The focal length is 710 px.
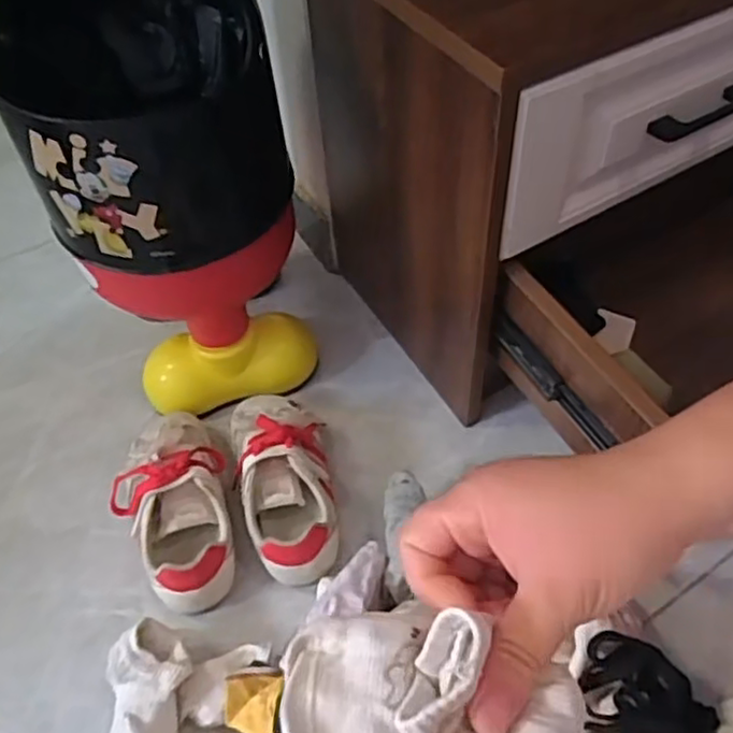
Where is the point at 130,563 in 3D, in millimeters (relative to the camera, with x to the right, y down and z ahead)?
(-224, 185, 729)

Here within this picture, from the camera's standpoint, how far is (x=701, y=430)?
11.07 inches

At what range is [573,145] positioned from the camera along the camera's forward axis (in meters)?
0.541

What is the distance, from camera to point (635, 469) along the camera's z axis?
27.9 centimetres

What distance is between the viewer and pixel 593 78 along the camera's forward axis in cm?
48.9

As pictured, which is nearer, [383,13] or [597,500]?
[597,500]

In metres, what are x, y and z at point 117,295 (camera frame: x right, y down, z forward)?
(-0.239, -0.072, 0.702)

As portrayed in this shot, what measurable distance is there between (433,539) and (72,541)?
0.552m

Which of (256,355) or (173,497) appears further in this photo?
(256,355)

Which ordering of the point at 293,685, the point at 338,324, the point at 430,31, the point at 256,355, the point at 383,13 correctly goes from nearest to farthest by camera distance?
the point at 293,685 < the point at 430,31 < the point at 383,13 < the point at 256,355 < the point at 338,324

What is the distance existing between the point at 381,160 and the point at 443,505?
47.5cm

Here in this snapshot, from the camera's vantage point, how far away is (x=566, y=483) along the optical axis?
0.285m

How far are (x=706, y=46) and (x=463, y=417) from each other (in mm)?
437

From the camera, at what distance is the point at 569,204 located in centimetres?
59.7

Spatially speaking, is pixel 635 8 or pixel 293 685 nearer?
pixel 293 685

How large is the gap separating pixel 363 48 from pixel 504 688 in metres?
0.529

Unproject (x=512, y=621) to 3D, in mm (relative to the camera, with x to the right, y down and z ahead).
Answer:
(55, 93, 272)

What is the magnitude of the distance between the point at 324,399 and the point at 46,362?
347 millimetres

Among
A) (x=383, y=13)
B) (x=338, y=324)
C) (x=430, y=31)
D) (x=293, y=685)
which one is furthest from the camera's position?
(x=338, y=324)

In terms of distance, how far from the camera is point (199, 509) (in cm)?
70.0

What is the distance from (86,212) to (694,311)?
60.6cm

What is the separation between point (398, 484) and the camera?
0.697m

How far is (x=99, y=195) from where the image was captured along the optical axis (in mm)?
584
